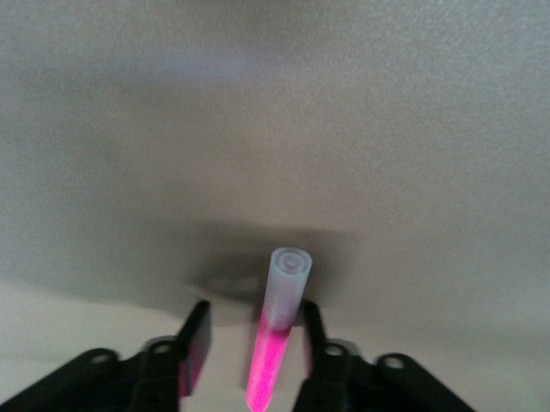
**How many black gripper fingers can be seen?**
Two

**I need to know if pixel column 421, row 319 is closer than 25 cm to the camera.**
Yes

**What's the camera-distance offset of the pink marker located at column 277, row 338 beyond pixel column 359, row 209? (Unit: centimetres)**
It's 3.0 cm deeper.

**Measure how far pixel column 359, row 209 and pixel column 20, row 102 are from each other. (Unit: centimetres)**
Estimated: 11.0 cm.

**checking depth order, pixel column 20, row 102 or pixel column 212, row 267 nearer the camera?**
The closer one is pixel column 20, row 102.

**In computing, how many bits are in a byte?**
Eight bits

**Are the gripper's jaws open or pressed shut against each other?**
Open

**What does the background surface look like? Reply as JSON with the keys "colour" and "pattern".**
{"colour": "greyish beige", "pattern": "plain"}

